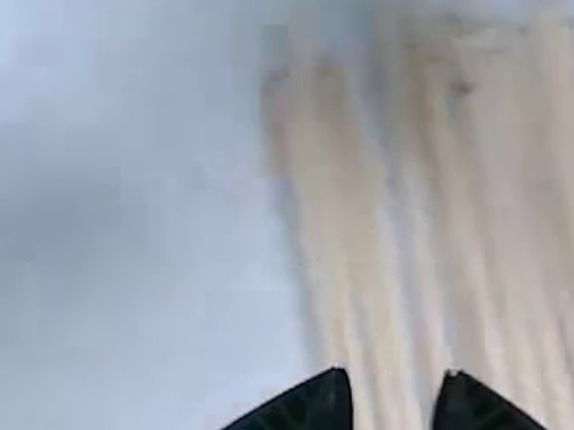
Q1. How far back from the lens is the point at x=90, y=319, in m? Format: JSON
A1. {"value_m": 0.203}

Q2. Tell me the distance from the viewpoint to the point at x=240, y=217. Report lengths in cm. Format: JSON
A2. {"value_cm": 20.9}

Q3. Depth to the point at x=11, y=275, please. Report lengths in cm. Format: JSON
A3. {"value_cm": 20.2}

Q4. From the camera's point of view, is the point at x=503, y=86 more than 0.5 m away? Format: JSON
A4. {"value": false}

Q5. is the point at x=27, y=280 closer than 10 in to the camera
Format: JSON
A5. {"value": true}

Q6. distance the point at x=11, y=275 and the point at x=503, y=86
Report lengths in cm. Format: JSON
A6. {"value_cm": 13.8}

